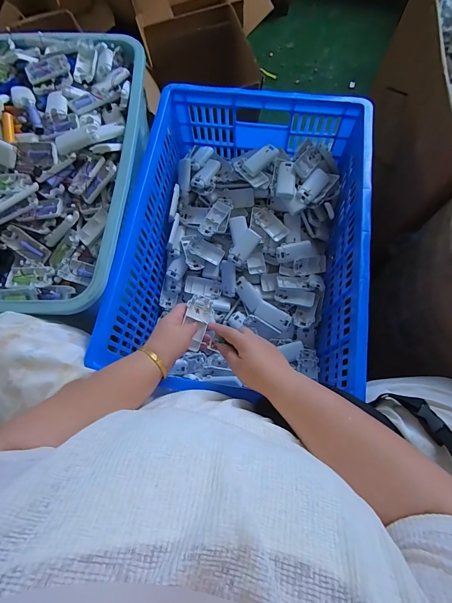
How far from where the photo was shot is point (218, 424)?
331 millimetres

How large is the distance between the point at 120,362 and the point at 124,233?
267 millimetres

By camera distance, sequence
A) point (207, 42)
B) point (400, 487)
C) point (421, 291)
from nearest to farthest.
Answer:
point (400, 487)
point (421, 291)
point (207, 42)

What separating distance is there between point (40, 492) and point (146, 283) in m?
0.517

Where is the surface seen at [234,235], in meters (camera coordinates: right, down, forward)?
(0.022, -0.162, 0.775)

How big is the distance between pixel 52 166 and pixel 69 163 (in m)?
0.032

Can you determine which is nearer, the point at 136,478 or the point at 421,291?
the point at 136,478

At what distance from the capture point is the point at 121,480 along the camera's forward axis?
0.814 ft

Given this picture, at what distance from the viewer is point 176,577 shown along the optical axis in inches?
7.66

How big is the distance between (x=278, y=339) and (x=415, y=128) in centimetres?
52.8

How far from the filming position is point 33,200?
62.5 centimetres

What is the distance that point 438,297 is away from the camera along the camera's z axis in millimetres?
505

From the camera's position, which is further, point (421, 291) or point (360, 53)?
point (360, 53)

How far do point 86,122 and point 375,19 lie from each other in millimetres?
1111

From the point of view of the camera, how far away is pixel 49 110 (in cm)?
63.6

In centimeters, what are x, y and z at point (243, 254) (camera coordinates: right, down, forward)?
(4.4, -11.4, 76.5)

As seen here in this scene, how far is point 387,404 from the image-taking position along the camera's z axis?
463mm

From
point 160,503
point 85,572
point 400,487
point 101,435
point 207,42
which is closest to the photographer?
point 85,572

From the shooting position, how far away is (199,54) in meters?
0.991

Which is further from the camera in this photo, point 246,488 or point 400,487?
point 400,487

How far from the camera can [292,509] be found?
250 mm

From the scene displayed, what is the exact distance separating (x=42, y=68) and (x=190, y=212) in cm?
42.4

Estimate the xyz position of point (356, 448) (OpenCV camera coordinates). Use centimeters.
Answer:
(15.0, 16.9, 36.1)
